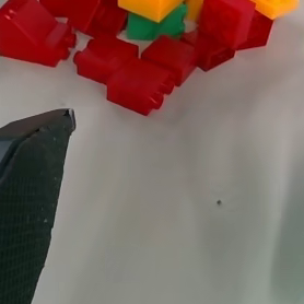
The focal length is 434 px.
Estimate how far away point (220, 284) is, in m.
0.184
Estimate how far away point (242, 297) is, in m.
0.181
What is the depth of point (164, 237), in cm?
19.5
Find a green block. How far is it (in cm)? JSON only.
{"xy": [156, 24], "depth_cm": 28.6}
